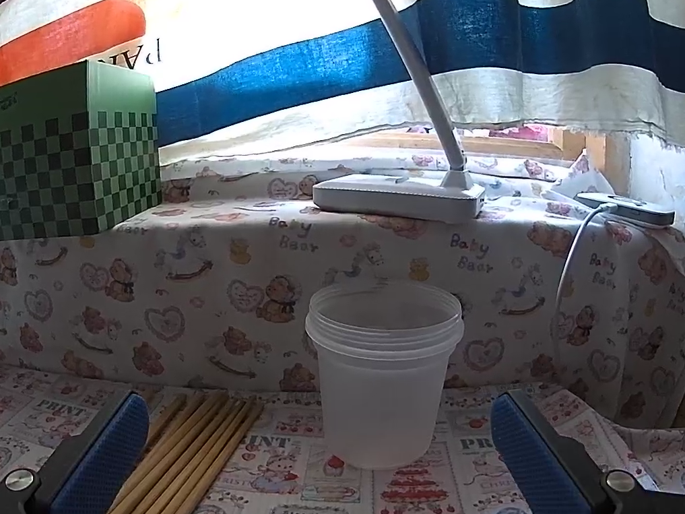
Prompt: Nudging the green checkered box at 52,153 so it sits further from the image's vertical centre line means moving it which way, left or right? Return JSON.
Response: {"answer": "left"}

Prompt: If detections are sorted by top-left-origin y in ascending order, which comes first, the translucent white plastic cup or the white desk lamp? Return JSON.
Response: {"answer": "the white desk lamp"}

Prompt: If you stood in front of the camera looking at it, would the white desk lamp be on your right? Return JSON.
Response: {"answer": "no"}

Prompt: If you crop this photo from the bottom edge upward, is the white desk lamp the last of the two to be cut away, compared with the translucent white plastic cup? Return JSON.
Response: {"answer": "yes"}

